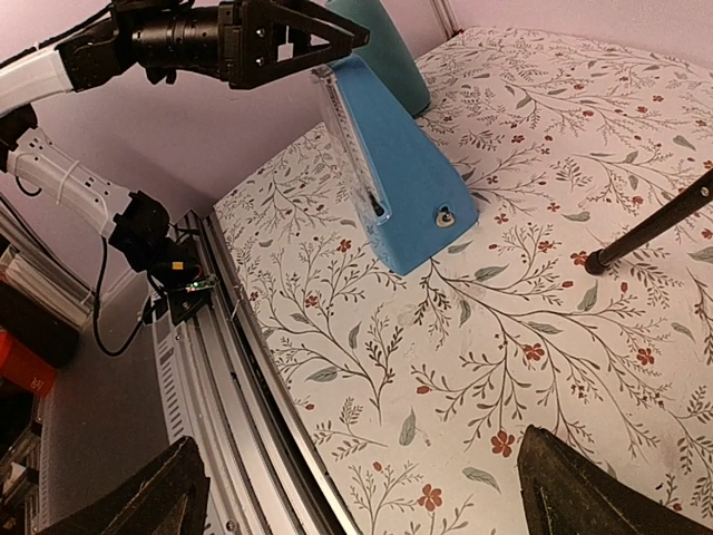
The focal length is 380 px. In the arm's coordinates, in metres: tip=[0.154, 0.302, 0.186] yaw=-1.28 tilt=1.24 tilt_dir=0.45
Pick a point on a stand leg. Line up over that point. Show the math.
Stand leg: pixel (662, 222)
Spot straight below the gripper: (478, 507)
Error right in the image ≈ 0.157 m
Error up in the image ≈ 0.105 m
Image right, in the arm's axes = (cos(yaw), sin(yaw)) = (cos(-1.28), sin(-1.28)) = (0.287, -0.958)
Image up, in the arm's axes = (-sin(yaw), cos(yaw)) = (0.958, 0.287)
Move = error right × image right + error up × image up = 0.157 × (0.287, -0.958) + 0.105 × (0.958, 0.287) = (0.146, -0.120) m
Target = tip + move = (0.154, 0.302) + (0.146, -0.120) = (0.300, 0.182) m
Length of the move = √(0.146² + (-0.120)²) = 0.189 m
Lined up to begin with (within 0.02 m)? 0.189 ≥ 0.02, so no
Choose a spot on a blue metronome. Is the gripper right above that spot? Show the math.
Blue metronome: pixel (412, 200)
Spot straight below the gripper: (478, 507)
Error right in the image ≈ 0.004 m
Error up in the image ≈ 0.242 m
Image right, in the arm's axes = (cos(yaw), sin(yaw)) = (cos(-1.28), sin(-1.28)) = (0.287, -0.958)
Image up, in the arm's axes = (-sin(yaw), cos(yaw)) = (0.958, 0.287)
Move = error right × image right + error up × image up = 0.004 × (0.287, -0.958) + 0.242 × (0.958, 0.287) = (0.233, 0.066) m
Target = tip + move = (0.154, 0.302) + (0.233, 0.066) = (0.387, 0.368) m
Length of the move = √(0.233² + 0.066²) = 0.242 m
Lined up (within 0.02 m)? 0.242 ≥ 0.02, so no
